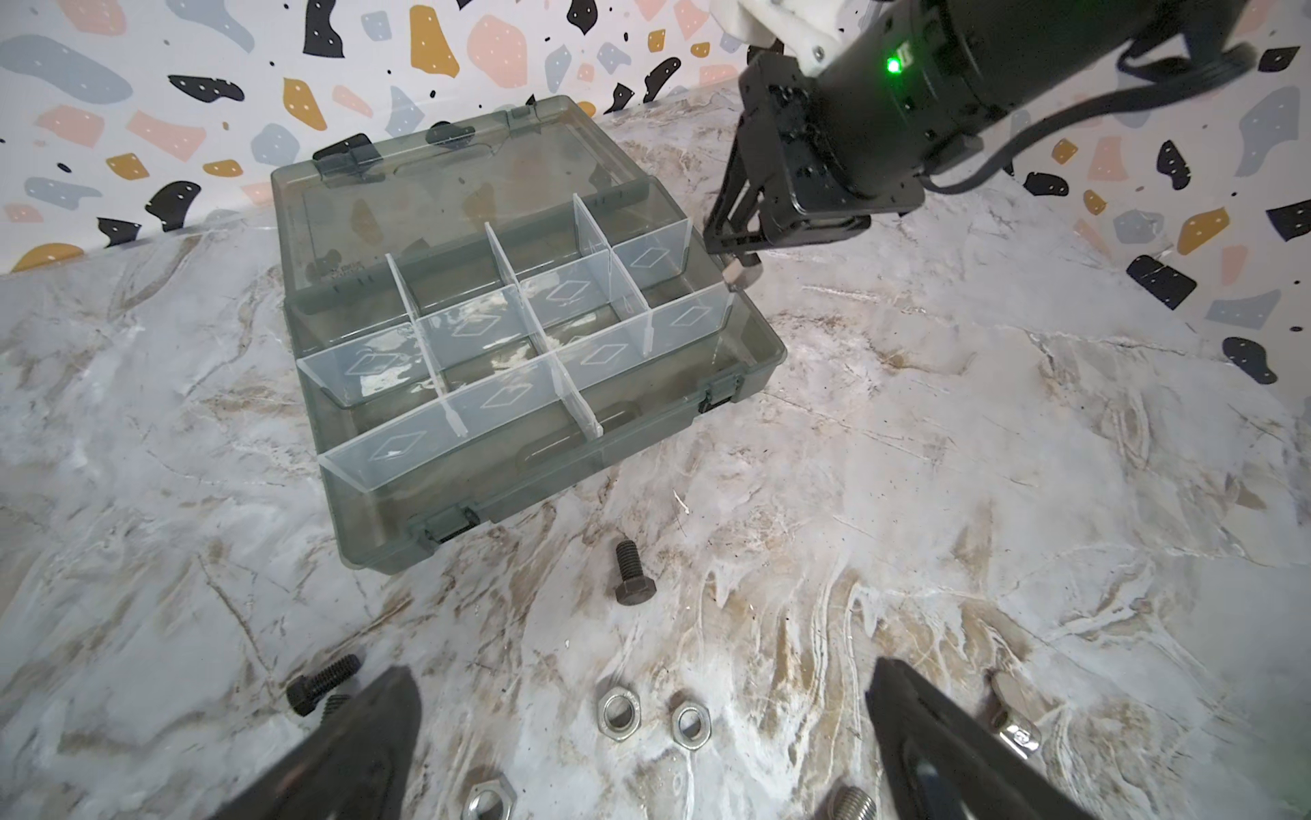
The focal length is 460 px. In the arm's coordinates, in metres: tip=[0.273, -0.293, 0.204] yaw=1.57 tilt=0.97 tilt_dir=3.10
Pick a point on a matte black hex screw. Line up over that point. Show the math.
Matte black hex screw: pixel (629, 571)
Where the gripper would land: (626, 694)
Error right in the picture ≈ 0.000 m
Error up in the picture ≈ 0.062 m
Picture right, in the arm's axes = (cos(yaw), sin(yaw)) = (cos(1.57), sin(1.57)) = (0.001, 1.000)
Picture up, in the arm's axes = (-sin(yaw), cos(yaw)) = (-1.000, 0.001)
Move = error right × picture right + error up × picture up = 0.000 × (0.001, 1.000) + 0.062 × (-1.000, 0.001) = (-0.062, 0.000) m
New position = tip + move = (0.273, -0.293) + (-0.062, 0.000) = (0.211, -0.293) m
Distance to move = √((-0.062)² + 0.000²) = 0.062 m
Already lined up (within 0.02 m)? 0.062 ≥ 0.02, so no
